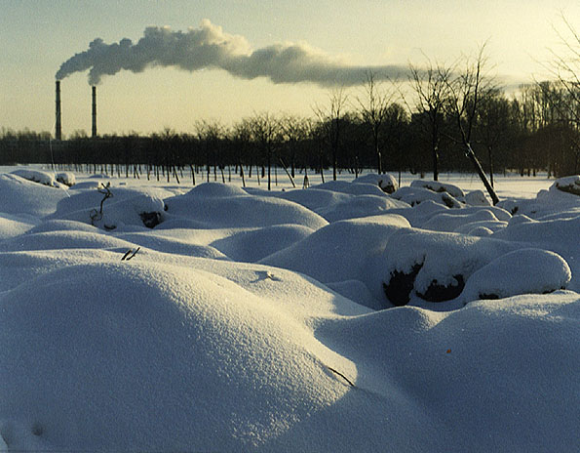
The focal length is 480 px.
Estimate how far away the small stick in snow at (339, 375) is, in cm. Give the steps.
Endpoints: (327, 366), (355, 386)
True span ~ 17.9 cm
Span in the image = sqrt((355 - 327)**2 + (386 - 366)**2) = 34 px
Depth = focal length * true span / span in the image = 480 * 17.9 / 34 = 252.7 cm
